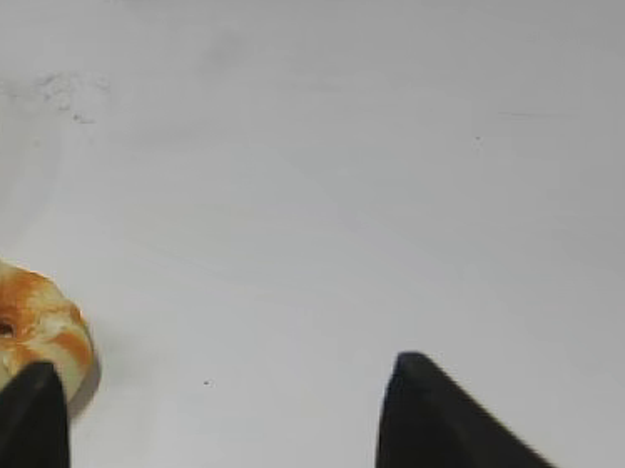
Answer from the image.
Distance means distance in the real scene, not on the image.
The distance of point column 122, row 391 from point column 620, row 25 is about 37.8 cm.
The range from the camera to point column 251, row 191 is 46.0 cm.
Point column 620, row 25 is at a depth of 53.6 cm.
In this photo, of point column 548, row 191 and point column 122, row 391, the one closer to the camera is point column 122, row 391.
Comparing how far point column 497, row 381 and point column 346, row 122 are from the camera, the farther is point column 346, row 122.
The vector from point column 548, row 191 to point column 497, row 381 has a length of 12.2 cm.
The distance between the lens and point column 575, row 253 is 42.5 cm.
In the real scene, point column 575, row 253 and point column 251, row 191 are separated by 17.1 cm, point to point.
